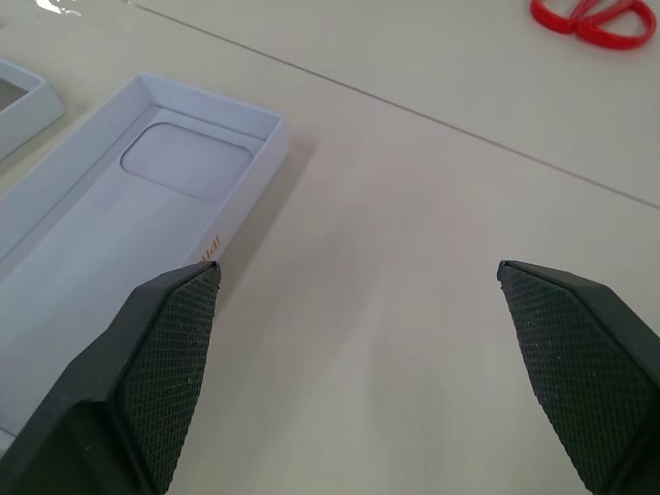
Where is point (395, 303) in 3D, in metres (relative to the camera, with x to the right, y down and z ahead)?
(0.033, 0.026, 0.190)

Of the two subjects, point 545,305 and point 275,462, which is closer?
point 545,305

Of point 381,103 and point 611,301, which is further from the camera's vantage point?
point 381,103

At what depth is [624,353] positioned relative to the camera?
2.40 inches

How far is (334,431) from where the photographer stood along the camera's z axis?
0.160 meters

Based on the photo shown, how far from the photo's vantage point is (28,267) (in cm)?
20.1

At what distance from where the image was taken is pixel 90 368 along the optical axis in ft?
0.192

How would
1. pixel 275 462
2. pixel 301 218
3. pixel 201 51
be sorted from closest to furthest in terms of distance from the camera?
1. pixel 275 462
2. pixel 301 218
3. pixel 201 51

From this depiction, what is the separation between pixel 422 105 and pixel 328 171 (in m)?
0.091

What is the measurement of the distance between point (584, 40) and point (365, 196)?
23.9 centimetres

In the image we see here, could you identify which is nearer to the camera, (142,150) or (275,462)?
(275,462)

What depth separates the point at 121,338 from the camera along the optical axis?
0.063 meters

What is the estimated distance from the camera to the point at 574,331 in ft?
0.236

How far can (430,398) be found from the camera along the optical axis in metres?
0.165

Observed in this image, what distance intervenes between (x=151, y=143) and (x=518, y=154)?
228 millimetres

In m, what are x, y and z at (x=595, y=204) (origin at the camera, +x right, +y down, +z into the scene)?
(0.155, -0.024, 0.231)

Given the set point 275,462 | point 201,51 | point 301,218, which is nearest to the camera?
point 275,462

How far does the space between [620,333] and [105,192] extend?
0.791ft

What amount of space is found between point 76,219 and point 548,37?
35.8cm

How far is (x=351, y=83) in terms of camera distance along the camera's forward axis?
286 mm

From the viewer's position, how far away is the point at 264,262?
0.659 ft

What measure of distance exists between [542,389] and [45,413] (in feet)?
0.287

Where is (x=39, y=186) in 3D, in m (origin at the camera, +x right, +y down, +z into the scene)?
(-0.158, -0.034, 0.223)
